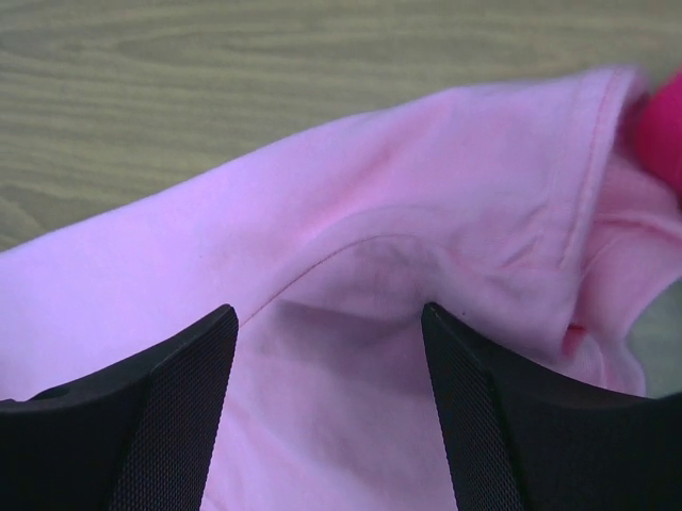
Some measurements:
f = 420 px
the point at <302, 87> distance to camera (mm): 170
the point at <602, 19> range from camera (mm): 125
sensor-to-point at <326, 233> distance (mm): 165
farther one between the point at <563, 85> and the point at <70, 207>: point at <70, 207>
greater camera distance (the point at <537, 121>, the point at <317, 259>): point at <317, 259>
